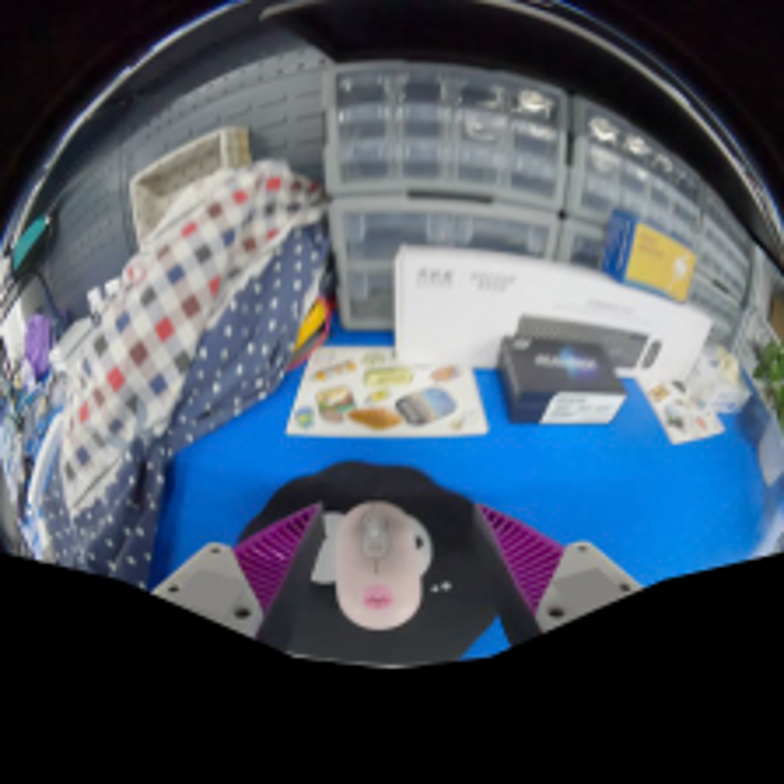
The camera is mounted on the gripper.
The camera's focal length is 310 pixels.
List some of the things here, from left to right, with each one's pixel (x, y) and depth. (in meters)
1. sticker sheet: [344, 390]; 0.359 m
2. clear plastic drawer cabinet: [365, 236]; 0.339 m
3. pink computer mouse: [379, 568]; 0.182 m
4. black mouse pad: [470, 586]; 0.195 m
5. black box: [544, 379]; 0.292 m
6. clear plastic drawer cabinet: [579, 243]; 0.307 m

